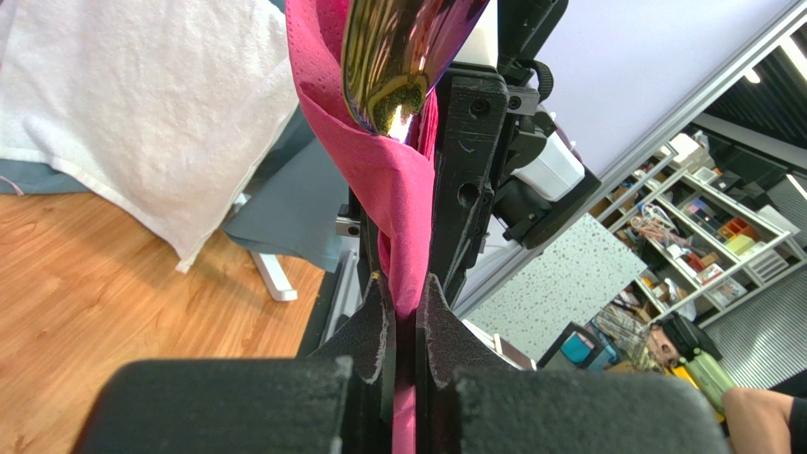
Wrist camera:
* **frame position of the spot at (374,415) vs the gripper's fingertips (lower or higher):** lower
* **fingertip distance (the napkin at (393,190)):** 2.1 in
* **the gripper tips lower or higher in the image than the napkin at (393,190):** lower
